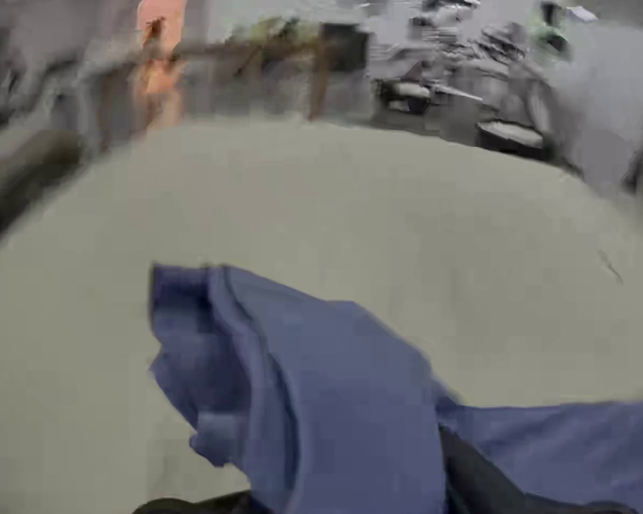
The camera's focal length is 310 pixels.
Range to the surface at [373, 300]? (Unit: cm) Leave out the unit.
33.9

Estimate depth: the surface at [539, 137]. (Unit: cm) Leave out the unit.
192.7

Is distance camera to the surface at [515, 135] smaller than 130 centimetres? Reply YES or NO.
NO

